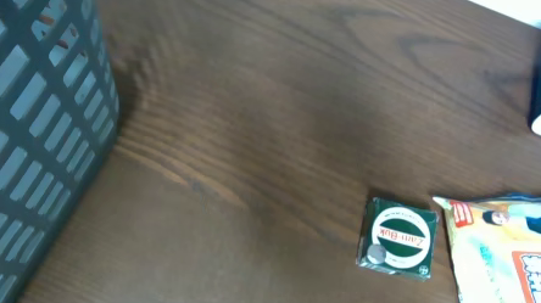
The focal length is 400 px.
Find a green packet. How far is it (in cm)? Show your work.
Location: (397, 225)
Endpoints: (362, 231), (432, 245)
Apparent size = √((432 - 362)² + (245 - 231)²) = 71 px
Actual size ≈ 6.5 cm
Distance = focal length · actual size / apparent size = 400 · 6.5 / 71 = 36.6 cm
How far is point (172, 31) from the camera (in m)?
0.425
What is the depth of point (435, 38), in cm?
46.2
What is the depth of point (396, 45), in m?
0.452
